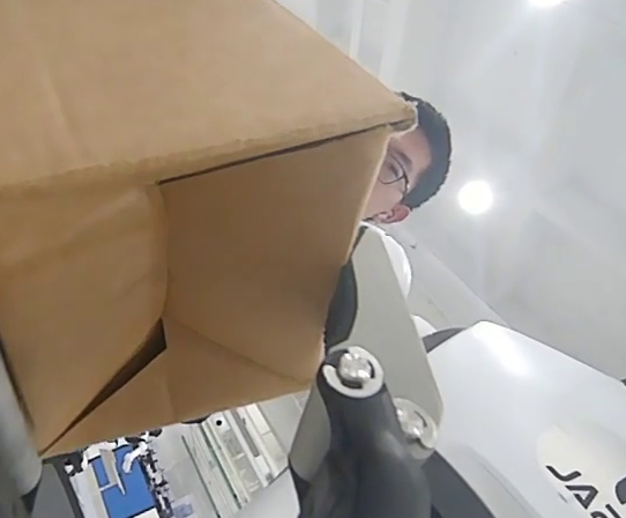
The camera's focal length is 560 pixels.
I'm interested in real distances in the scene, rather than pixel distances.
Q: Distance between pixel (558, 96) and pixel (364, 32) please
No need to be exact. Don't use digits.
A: One hundred sixty-nine centimetres.
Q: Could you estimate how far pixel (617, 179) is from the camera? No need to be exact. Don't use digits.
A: Three hundred ninety-eight centimetres.
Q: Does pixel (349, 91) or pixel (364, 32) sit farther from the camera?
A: Pixel (364, 32).
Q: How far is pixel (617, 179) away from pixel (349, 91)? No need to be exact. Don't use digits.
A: Four hundred thirty-four centimetres.
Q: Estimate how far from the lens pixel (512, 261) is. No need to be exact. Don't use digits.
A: Four hundred ninety-three centimetres.
